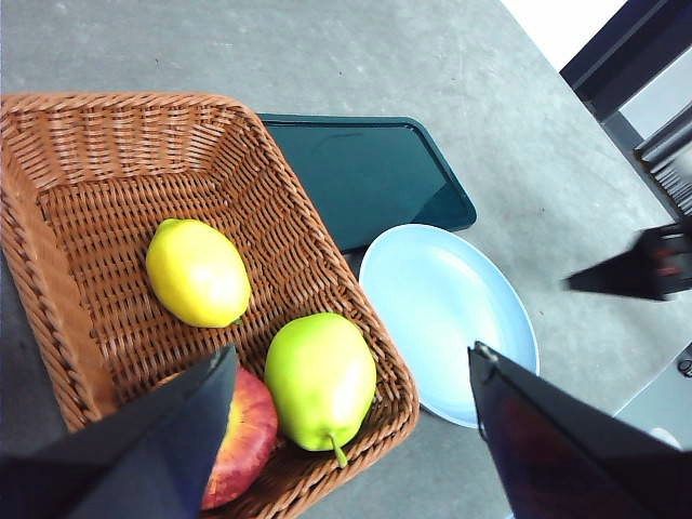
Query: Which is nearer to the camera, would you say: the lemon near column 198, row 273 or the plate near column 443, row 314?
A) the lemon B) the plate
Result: A)
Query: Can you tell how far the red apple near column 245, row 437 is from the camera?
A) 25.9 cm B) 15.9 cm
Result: A)
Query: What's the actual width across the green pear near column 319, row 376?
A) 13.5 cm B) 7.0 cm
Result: B)
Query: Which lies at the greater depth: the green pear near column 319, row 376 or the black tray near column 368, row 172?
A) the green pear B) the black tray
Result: B)
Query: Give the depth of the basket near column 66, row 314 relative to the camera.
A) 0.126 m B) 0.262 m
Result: B)
